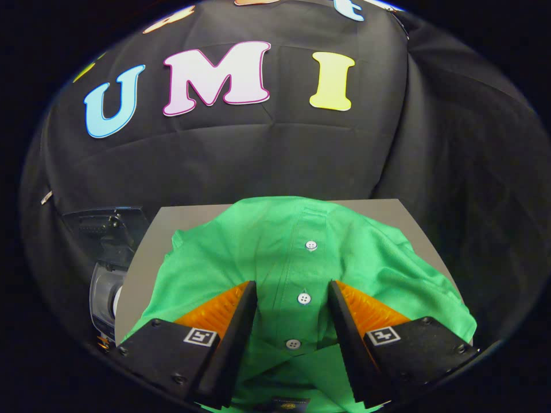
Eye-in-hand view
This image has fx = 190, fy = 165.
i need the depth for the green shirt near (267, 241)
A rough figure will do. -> ~167 millimeters.
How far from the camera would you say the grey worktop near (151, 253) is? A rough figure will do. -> ~180 millimeters.
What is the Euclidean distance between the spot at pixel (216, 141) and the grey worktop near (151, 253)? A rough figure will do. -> ~528 millimeters.
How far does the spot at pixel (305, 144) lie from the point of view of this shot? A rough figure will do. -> ~652 millimeters.
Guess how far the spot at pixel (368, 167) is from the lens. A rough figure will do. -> ~724 millimeters.
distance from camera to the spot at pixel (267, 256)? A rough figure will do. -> ~155 millimeters.
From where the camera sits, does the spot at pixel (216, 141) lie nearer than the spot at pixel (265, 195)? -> Yes.
